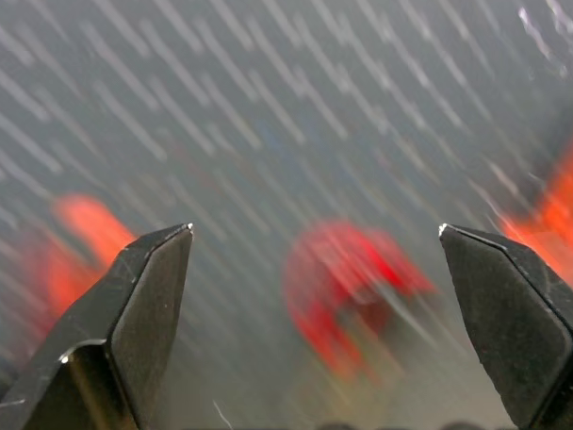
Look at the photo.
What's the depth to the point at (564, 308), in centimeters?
roughly 6.4 cm
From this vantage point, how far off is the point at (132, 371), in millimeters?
roughly 66 mm
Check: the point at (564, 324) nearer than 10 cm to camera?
yes
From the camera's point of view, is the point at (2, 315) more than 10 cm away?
yes
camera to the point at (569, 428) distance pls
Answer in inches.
roughly 2.5 in
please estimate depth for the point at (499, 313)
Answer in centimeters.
roughly 7.9 cm
